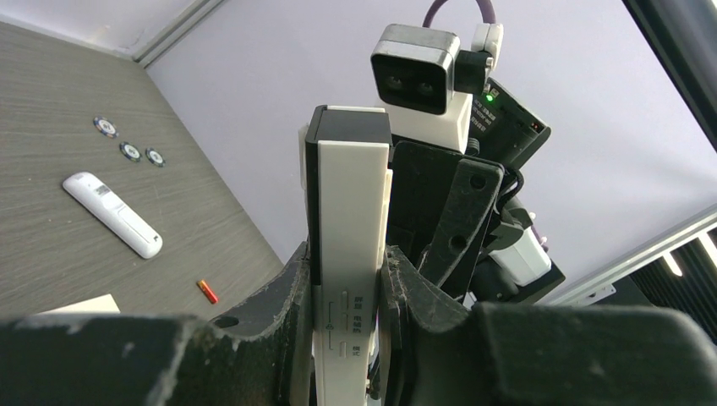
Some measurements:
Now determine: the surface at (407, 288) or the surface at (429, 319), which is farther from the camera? surface at (407, 288)
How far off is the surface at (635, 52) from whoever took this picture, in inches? 30.0
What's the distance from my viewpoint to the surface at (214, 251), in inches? 26.0
